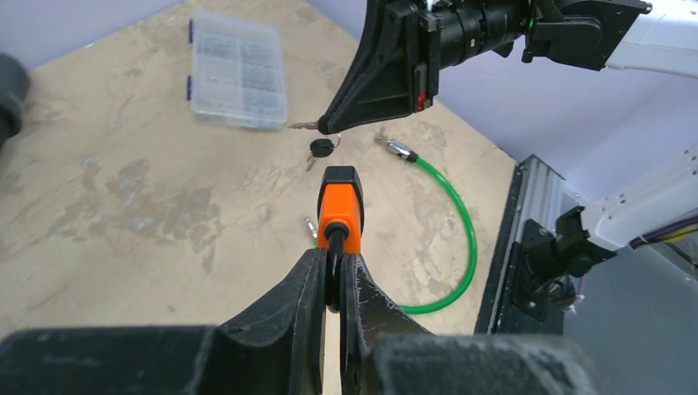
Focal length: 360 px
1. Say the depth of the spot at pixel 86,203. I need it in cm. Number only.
40.3
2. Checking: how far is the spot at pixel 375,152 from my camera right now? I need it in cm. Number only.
63.1
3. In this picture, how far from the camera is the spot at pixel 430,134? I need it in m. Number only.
0.718
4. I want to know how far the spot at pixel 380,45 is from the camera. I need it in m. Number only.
0.306
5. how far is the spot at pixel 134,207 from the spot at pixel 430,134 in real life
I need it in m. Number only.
0.530
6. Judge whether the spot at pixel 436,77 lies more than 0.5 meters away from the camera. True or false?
false
